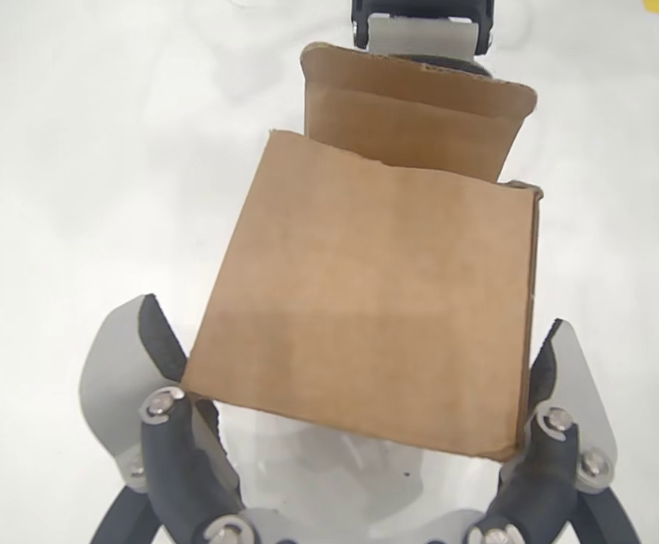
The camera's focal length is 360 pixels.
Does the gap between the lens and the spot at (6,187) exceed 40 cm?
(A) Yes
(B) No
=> B
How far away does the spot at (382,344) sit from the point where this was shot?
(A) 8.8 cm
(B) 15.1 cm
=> A
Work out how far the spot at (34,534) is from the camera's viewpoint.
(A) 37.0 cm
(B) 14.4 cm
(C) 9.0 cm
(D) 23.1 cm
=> B
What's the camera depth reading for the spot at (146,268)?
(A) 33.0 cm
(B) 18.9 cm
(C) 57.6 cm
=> B
